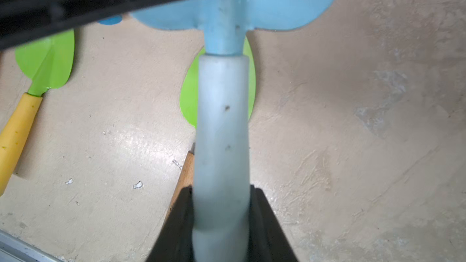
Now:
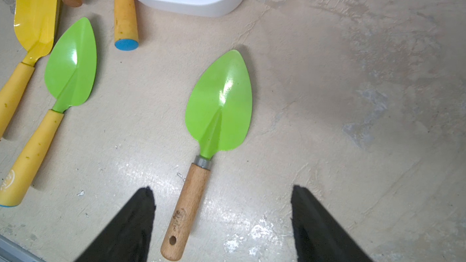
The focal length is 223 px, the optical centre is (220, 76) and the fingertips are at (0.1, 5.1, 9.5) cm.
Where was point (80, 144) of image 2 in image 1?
[64, 130]
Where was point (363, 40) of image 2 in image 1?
[385, 13]
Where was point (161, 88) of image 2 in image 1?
[151, 69]
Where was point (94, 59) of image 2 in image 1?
[71, 34]
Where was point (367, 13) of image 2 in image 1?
out of view
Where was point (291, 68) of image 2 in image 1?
[301, 45]
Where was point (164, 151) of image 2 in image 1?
[158, 137]
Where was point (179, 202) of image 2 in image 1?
[176, 191]
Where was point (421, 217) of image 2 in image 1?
[432, 205]
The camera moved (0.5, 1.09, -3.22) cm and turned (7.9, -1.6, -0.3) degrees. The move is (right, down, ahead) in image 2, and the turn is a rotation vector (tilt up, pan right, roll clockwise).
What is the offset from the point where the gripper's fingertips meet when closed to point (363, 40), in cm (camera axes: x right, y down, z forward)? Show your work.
In image 1: (385, 13)
Lens distortion: small
With the camera's turn undone = (385, 13) rotated by (-7.9, 1.6, 0.3) degrees = (390, 45)
Disparity in x = 390 - 363 = 27 px
Pixels from centre = 390 - 220 = 170 px
Depth = (focal length × move right - pixels from centre × move ahead) / disparity = (223 × 0.5 - 170 × (-3.22)) / 27 = (111.5 - (-547.4)) / 27 = 658.9 / 27 = 24.4 cm
Right of the camera ≈ 15.8 cm
Down from the camera ≈ -3.6 cm
Offset = (right, down, depth) - fingertips = (15.8, -3.6, 24.4) - (0.1, 5.1, 9.5) = (15.7, -8.7, 14.9) cm
Is that point where the fingertips would close? no
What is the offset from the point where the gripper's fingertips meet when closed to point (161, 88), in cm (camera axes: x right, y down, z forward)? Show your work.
In image 1: (151, 69)
Lens distortion: small, but non-square pixels can throw off triangulation
Depth ≈ 27.0 cm
Right of the camera = (x - centre x) × depth / focal length = (161 - 220) × 27.0 / 223 = -7.1 cm
Down from the camera = (y - centre y) × depth / focal length = (88 - 76) × 27.0 / 223 = 1.5 cm
Offset = (right, down, depth) - fingertips = (-7.1, 1.5, 27.0) - (0.1, 5.1, 9.5) = (-7.2, -3.6, 17.5) cm
Is that point where the fingertips would close? no
